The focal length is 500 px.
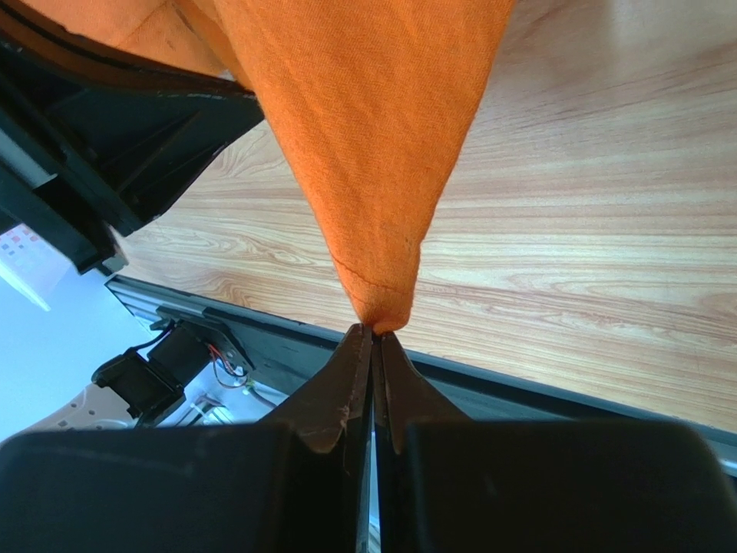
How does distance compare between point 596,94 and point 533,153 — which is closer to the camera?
point 596,94

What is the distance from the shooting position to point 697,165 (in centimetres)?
14.1

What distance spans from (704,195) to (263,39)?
13.6 centimetres

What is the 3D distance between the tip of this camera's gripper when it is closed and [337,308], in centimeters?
21.0

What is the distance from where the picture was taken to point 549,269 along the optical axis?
205 mm

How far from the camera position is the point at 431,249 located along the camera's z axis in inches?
9.58

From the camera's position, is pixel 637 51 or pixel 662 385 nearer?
pixel 637 51

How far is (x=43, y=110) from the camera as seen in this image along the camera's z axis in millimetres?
156

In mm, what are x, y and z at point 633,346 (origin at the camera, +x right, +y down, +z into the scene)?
(112, 30, 206)

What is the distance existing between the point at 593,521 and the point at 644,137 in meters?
0.14

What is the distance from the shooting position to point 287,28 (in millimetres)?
135

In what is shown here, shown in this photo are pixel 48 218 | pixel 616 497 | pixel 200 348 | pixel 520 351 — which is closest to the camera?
pixel 616 497

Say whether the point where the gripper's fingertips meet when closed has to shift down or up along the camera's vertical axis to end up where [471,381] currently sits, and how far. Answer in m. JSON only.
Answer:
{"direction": "down", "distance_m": 0.050}

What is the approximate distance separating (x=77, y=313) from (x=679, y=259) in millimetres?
873

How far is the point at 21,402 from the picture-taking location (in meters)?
0.77

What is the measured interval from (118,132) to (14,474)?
179 millimetres

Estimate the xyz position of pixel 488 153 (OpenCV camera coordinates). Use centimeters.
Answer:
(4.5, -4.6, 18.3)

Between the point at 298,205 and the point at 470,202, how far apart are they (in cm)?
12.0

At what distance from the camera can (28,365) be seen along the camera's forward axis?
770 mm

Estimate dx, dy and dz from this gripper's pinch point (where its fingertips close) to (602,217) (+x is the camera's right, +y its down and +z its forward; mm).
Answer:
(81, -37, 22)

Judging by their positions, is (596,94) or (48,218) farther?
(48,218)

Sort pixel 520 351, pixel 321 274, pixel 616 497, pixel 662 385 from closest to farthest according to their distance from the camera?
pixel 616 497 < pixel 662 385 < pixel 520 351 < pixel 321 274

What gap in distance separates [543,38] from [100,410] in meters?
0.54

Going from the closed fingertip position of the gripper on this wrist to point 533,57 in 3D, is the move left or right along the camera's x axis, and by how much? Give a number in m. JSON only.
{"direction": "right", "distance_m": 0.049}

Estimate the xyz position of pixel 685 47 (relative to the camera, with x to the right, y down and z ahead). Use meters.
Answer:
(0.081, -0.058, 0.123)

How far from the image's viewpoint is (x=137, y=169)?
0.20 meters

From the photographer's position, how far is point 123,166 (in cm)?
19.3
